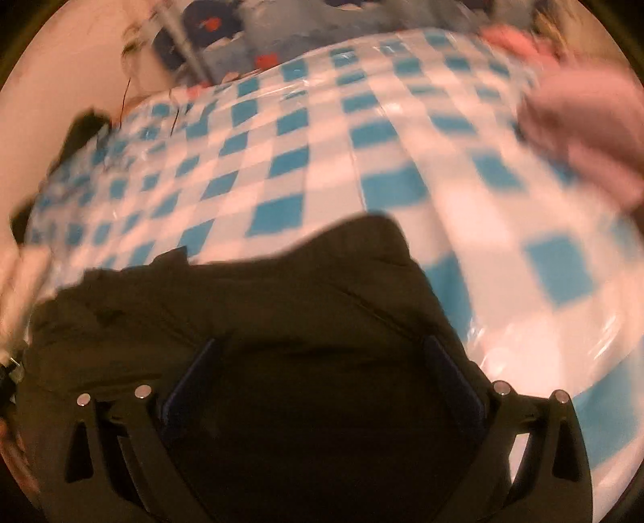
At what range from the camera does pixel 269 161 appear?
326mm

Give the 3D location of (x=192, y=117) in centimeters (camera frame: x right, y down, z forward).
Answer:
(-35.3, -41.4, 51.0)

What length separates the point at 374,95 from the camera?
32.7cm

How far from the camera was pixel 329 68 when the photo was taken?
408 mm

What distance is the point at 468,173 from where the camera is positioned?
18.9 centimetres

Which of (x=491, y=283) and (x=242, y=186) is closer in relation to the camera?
(x=491, y=283)

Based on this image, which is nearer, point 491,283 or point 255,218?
point 491,283

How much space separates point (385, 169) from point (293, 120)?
0.23 m

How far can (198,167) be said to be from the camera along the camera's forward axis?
1.294 ft

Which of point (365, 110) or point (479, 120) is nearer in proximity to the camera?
point (479, 120)

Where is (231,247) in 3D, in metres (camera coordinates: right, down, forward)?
(-0.091, -0.023, 0.236)

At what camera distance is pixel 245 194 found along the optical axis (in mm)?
293

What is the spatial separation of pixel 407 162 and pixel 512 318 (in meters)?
0.18

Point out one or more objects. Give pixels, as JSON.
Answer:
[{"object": "garment", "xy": [250, 306]}]

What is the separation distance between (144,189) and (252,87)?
0.34 meters

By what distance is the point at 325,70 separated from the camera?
1.343ft

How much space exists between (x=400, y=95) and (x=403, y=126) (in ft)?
0.35

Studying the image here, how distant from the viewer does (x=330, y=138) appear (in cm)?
30.1
